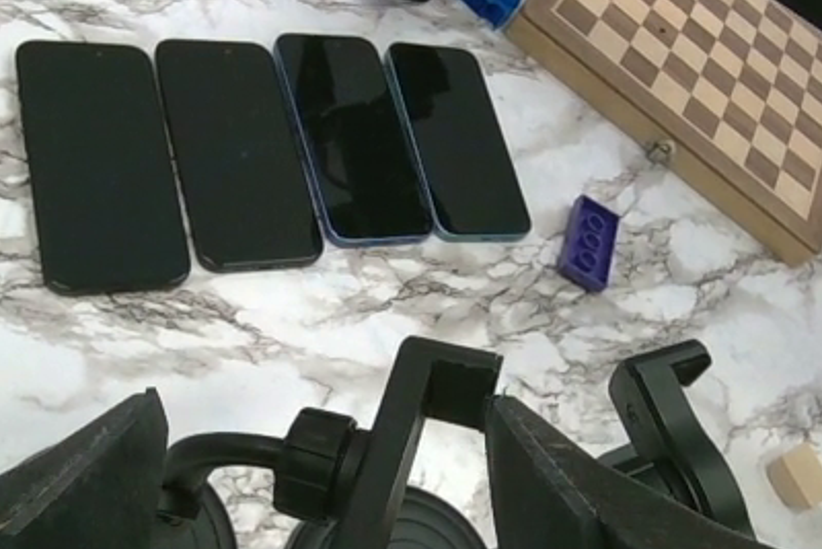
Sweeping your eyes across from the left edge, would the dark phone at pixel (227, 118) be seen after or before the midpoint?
before
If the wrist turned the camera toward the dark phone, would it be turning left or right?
left
